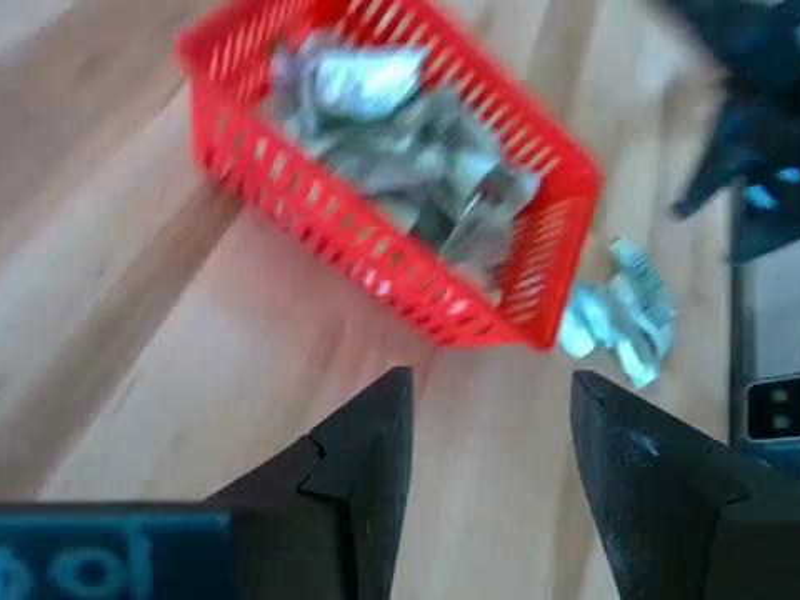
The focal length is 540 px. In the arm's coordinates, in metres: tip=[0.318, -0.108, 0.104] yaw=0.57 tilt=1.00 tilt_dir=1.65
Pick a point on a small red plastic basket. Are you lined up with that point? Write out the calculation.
Small red plastic basket: at (244, 150)
Where the gripper would land, going straight down: (300, 478)
Offset right in the image ≈ -0.048 m
Offset up in the image ≈ 0.089 m
Image right, in the arm's axes = (cos(yaw), sin(yaw)) = (cos(0.57), sin(0.57)) = (0.842, 0.540)
Image up, in the arm's axes = (-sin(yaw), cos(yaw)) = (-0.540, 0.842)
Move = offset right * image right + offset up * image up = -0.048 * (0.842, 0.540) + 0.089 * (-0.540, 0.842) = (-0.088, 0.049) m
Goal = tip + move = (0.318, -0.108) + (-0.088, 0.049) = (0.230, -0.059) m
Length of the move = sqrt((-0.088)^2 + 0.049^2) = 0.101 m
Lined up (within 0.02 m)? 0.101 >= 0.02, so no
